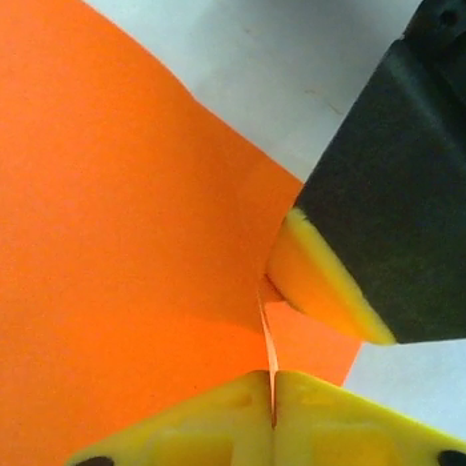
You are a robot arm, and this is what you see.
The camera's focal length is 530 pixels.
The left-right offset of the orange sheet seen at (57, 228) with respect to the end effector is 0.051m left.
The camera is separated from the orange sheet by 0.124m.
